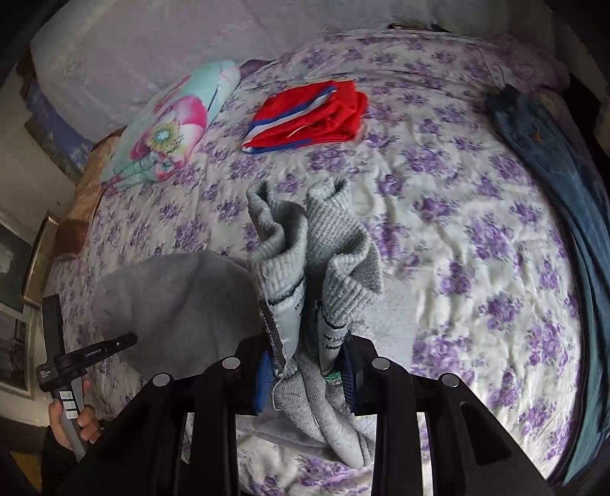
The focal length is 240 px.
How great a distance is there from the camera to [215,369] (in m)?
0.07

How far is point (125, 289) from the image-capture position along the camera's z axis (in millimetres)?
295

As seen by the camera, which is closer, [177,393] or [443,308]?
[177,393]

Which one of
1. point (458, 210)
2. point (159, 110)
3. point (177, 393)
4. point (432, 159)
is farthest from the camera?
point (159, 110)

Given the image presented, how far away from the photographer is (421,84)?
0.36 m

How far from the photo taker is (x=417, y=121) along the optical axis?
34.2cm

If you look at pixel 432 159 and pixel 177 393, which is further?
pixel 432 159

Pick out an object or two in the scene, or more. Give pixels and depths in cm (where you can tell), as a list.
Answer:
- grey pants (305,260)
- floral pillow (172,126): 41.2 cm

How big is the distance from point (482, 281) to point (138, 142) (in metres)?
0.72

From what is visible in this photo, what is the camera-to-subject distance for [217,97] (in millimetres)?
499

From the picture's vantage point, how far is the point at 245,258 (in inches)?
12.82

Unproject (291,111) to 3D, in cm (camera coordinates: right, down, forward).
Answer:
(-3.1, -30.3, 41.0)

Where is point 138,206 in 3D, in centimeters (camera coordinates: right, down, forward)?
(-42.3, -13.6, 47.1)

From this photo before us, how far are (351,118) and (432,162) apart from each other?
16.2 centimetres

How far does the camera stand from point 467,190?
0.27 m

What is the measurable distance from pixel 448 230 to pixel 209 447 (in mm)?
309

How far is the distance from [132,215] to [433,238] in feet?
2.07

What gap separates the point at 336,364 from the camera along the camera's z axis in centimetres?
9.7
